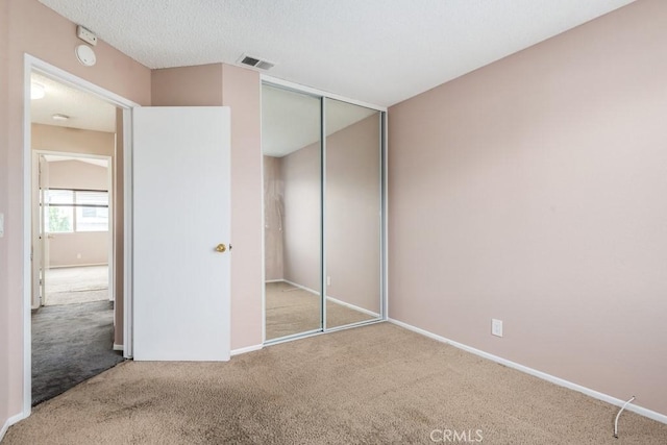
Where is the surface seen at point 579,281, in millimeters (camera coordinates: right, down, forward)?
(1662, 400, 2273)

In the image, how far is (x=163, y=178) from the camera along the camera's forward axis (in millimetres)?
2703

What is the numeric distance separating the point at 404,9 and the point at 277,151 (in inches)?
65.4

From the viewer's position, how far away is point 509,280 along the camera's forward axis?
2.69m

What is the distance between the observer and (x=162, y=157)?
2705mm

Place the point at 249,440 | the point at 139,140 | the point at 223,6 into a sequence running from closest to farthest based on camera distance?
the point at 249,440 → the point at 223,6 → the point at 139,140

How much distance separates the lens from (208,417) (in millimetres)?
1974

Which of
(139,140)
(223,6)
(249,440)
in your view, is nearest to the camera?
(249,440)

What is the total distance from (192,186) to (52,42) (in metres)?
1.20

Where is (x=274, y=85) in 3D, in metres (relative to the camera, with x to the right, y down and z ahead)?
(-0.55, -1.28, 3.15)

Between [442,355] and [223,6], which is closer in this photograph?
[223,6]

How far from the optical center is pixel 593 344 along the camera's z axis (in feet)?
7.26

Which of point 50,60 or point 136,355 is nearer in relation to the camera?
point 50,60

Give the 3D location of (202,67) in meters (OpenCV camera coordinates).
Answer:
(-1.11, -1.32, 2.86)

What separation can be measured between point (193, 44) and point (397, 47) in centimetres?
153

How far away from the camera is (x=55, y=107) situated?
13.0 ft

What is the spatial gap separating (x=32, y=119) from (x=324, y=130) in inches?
154

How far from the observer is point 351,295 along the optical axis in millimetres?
3811

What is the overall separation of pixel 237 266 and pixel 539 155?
99.9 inches

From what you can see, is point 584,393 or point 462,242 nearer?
point 584,393

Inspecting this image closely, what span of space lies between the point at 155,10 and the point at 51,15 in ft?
2.10

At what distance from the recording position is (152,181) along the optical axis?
106 inches

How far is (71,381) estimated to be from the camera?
2406 millimetres
